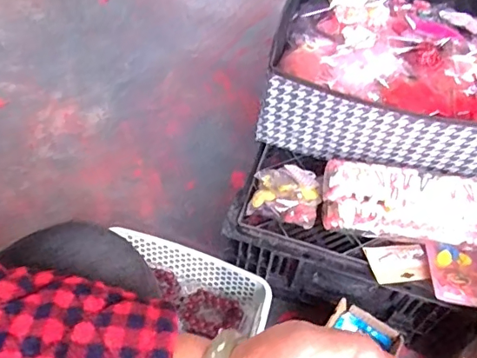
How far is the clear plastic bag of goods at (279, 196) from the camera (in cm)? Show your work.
Endpoints: (255, 186), (321, 202)
True span ≈ 10.0 cm
Span in pixels = √((321 − 255)² + (202 − 186)²) = 68 px
Focal length ≈ 490 px
Depth = focal length × true span / span in pixels = 490 × 10.0 / 68 = 72.1 cm
